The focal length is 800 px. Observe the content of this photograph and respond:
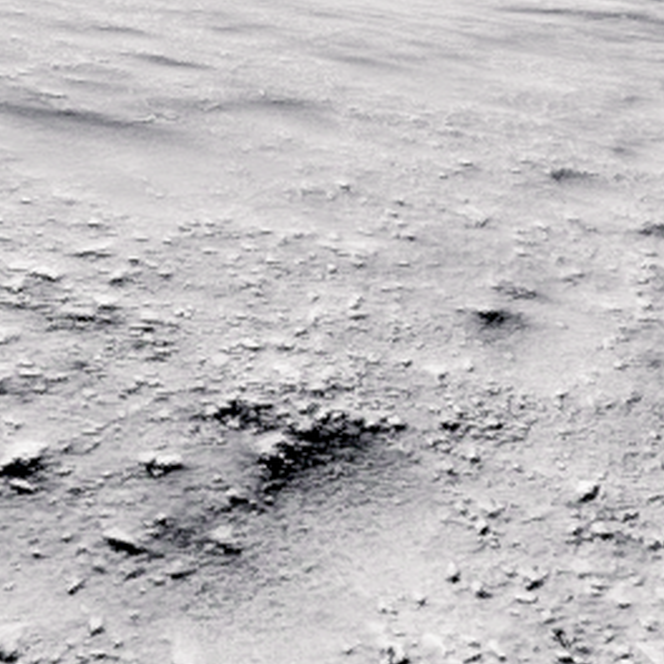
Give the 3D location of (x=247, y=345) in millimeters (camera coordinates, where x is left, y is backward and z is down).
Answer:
(305, -2984, 51)

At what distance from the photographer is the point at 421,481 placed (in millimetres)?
2559

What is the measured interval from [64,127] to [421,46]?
6056 millimetres

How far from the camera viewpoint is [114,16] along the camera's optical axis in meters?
7.80

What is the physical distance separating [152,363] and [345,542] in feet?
3.09

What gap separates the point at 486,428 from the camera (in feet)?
9.41

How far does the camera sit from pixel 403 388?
2964 mm

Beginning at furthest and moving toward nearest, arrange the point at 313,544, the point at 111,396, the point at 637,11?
1. the point at 637,11
2. the point at 111,396
3. the point at 313,544

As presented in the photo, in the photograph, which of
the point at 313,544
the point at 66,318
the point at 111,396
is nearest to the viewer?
the point at 313,544

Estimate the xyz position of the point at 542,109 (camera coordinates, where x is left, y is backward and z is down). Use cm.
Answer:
(-208, -788, -220)

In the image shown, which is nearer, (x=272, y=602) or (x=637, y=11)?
(x=272, y=602)

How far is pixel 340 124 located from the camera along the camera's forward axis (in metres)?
5.88

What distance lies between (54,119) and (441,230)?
7.54 feet

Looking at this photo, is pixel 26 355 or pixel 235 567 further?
pixel 26 355

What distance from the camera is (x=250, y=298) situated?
10.9ft

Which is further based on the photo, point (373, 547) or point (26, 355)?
point (26, 355)

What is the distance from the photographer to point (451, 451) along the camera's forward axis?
107 inches

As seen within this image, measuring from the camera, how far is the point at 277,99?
6153mm

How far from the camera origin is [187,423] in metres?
2.54

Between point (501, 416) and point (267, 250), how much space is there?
1410 mm

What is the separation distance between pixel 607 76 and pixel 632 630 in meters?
9.54

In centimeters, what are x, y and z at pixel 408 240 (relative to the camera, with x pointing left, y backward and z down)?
(-41, -422, -48)

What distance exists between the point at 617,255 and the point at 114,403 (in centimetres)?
324
